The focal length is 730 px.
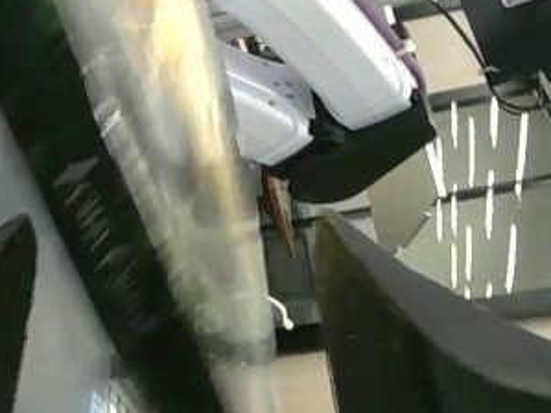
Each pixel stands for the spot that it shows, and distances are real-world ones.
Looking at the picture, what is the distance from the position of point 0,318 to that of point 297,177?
42.6 centimetres

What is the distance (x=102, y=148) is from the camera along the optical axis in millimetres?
83

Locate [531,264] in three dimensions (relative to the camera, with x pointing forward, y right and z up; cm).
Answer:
(461.9, 152.0, -33.4)

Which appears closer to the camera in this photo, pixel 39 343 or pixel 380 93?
pixel 380 93

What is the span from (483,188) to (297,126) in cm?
447.4

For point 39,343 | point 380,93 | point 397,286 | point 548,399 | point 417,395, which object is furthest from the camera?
point 39,343

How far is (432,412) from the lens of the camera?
7.7cm

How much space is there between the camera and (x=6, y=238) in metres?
0.12

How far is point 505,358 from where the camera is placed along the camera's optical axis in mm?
79

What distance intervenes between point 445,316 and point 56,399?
0.62 meters

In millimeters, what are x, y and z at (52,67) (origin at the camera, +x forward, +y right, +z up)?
(76, -24, 15)

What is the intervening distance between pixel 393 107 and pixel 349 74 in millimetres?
48

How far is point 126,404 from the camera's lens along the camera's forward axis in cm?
84.2

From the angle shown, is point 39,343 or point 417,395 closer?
point 417,395

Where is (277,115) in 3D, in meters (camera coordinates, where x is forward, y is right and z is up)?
(0.491, 0.001, 0.062)

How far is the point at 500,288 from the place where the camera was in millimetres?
4689

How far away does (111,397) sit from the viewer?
31.54 inches

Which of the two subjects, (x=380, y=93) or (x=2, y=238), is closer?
(x=2, y=238)

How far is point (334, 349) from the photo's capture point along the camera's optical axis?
12.4cm

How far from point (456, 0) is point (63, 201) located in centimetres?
92.7

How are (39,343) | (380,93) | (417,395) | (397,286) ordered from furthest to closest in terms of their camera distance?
1. (39,343)
2. (380,93)
3. (397,286)
4. (417,395)

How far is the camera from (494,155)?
4722mm

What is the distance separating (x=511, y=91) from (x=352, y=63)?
497 millimetres
